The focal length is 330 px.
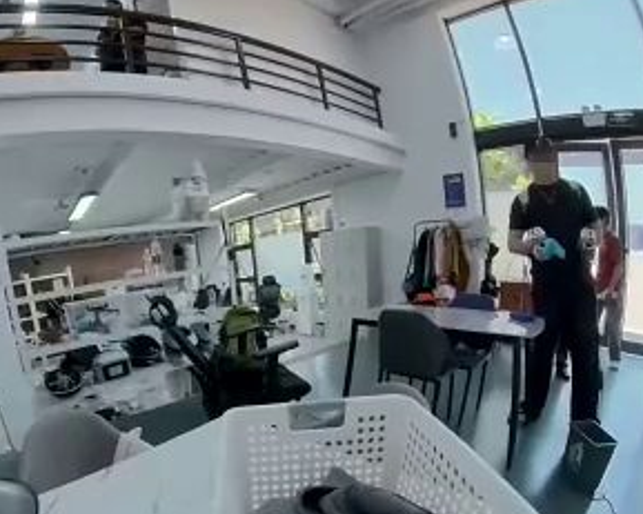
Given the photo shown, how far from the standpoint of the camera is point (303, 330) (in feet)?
21.050

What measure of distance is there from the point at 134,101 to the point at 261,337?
222.2 centimetres

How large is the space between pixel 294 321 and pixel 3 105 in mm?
5668

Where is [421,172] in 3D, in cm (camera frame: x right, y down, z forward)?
(142.6, -119.8, 526.2)

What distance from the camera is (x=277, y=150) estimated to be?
155.36 inches

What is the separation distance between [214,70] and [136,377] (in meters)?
3.213

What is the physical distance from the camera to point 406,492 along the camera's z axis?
1.371 ft

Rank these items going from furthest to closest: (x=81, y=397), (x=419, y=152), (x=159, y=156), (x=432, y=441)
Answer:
(x=419, y=152)
(x=159, y=156)
(x=81, y=397)
(x=432, y=441)

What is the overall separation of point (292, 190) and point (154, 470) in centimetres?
613.1

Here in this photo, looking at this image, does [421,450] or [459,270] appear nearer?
[421,450]

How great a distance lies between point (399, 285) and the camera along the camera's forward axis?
5.518 meters

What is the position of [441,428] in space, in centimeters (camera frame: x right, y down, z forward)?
(14.9, 18.1, 37.5)

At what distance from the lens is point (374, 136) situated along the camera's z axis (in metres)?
5.045

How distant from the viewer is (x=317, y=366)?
159.16 inches

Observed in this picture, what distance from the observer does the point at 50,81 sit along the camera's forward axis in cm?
198.3

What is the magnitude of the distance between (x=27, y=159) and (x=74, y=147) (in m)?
0.508

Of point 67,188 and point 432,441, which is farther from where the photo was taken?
point 67,188

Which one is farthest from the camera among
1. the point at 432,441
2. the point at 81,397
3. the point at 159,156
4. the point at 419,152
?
the point at 419,152

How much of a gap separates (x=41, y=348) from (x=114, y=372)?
639mm

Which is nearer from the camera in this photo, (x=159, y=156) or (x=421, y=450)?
(x=421, y=450)

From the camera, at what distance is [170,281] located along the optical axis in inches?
112.50

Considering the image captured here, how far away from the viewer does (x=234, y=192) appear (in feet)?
18.372

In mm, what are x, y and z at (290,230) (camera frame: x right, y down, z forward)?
(-558, -498, 6578)
